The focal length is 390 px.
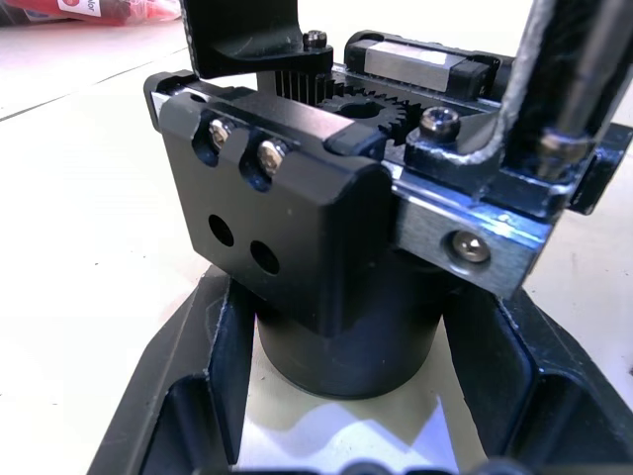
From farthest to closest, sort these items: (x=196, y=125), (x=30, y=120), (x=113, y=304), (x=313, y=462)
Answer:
(x=30, y=120) > (x=113, y=304) > (x=313, y=462) > (x=196, y=125)

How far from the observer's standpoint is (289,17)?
0.246ft

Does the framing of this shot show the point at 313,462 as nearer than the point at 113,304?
Yes

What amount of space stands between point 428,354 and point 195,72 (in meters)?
0.087

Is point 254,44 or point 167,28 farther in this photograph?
point 167,28

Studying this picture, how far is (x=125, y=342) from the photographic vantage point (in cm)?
10.6

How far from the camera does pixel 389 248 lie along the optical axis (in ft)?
0.198

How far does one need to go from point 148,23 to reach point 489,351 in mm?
430

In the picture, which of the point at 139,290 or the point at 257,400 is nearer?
the point at 257,400

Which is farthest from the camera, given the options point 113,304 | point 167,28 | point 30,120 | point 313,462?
point 167,28

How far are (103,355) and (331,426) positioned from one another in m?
0.063

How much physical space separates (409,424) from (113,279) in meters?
0.097

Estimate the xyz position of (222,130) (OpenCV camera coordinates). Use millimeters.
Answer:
(-14, -16, 58)

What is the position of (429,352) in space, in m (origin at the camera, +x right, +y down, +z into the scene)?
(0.030, 0.031, 0.104)

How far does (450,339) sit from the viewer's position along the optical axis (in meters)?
0.083

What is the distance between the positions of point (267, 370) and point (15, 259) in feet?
0.325

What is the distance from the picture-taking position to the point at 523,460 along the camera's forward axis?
6.2 cm

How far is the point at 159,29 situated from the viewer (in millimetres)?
361

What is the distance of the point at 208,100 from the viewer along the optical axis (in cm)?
6.3

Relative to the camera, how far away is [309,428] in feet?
0.297

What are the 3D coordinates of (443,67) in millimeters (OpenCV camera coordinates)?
(23, -30, 70)

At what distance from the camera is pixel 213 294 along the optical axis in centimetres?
7.1
